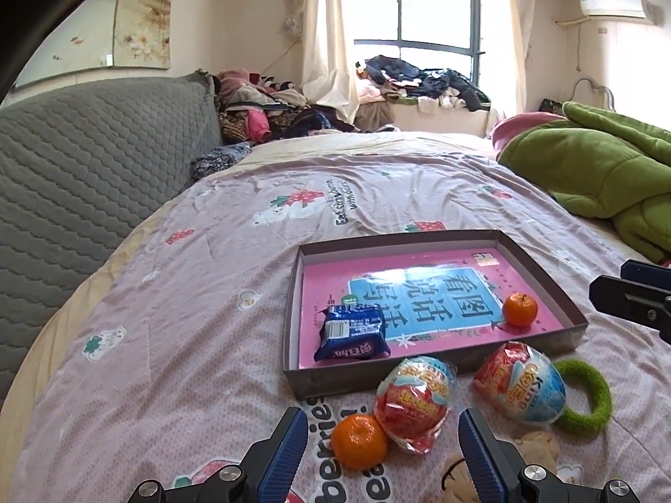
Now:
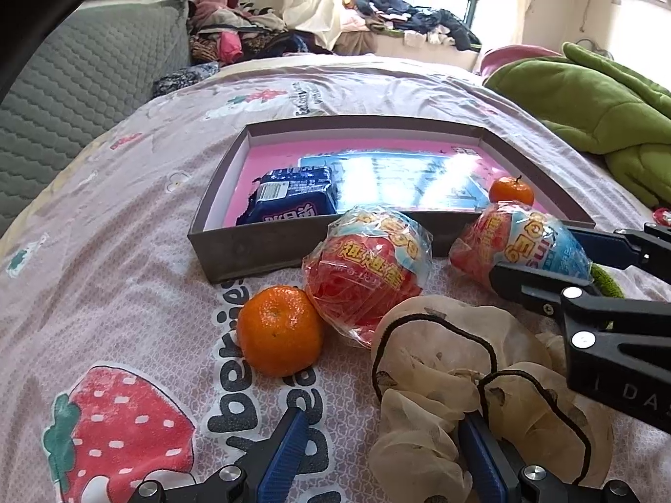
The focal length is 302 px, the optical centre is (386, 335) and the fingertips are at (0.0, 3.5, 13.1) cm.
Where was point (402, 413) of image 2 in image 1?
out of view
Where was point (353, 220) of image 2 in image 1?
[404, 372]
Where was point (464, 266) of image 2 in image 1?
[481, 392]
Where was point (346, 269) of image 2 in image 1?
[403, 409]
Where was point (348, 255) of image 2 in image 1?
[403, 400]
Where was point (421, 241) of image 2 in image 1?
[449, 380]
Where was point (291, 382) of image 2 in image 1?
[368, 474]
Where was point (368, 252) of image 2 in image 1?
[415, 398]
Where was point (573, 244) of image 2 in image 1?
[552, 386]
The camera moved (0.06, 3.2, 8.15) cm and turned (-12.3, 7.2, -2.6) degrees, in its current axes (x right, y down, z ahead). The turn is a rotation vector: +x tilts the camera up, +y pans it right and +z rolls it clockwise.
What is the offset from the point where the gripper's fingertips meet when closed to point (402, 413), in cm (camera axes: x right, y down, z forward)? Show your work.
Same point in image 1: out of view, so can't triangulate
Estimated depth ≈ 9.9 cm
Right of the camera = (x − centre x) × depth ÷ focal length = (402 − 386) × 9.9 ÷ 302 = 0.5 cm
Down from the camera = (y − centre y) × depth ÷ focal length = (413 − 335) × 9.9 ÷ 302 = 2.6 cm
From the fingertips = (right, down, depth) − fingertips = (0.5, 2.6, 9.9) − (0.0, 3.5, 13.1) = (0.5, -0.9, -3.2) cm
If I closed now, would that point be between the fingertips? maybe
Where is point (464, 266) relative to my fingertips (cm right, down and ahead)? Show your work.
Same point in image 1: (481, 392)
Lens distortion: too large to triangulate
Estimated depth ≈ 15.9 cm
Right of the camera ≈ 4.3 cm
Down from the camera ≈ -3.8 cm
From the fingertips = (right, down, depth) − fingertips = (4.3, -3.8, 15.9) − (0.0, 3.5, 13.1) = (4.3, -7.3, 2.8) cm
If I closed now, would that point be between the fingertips? no
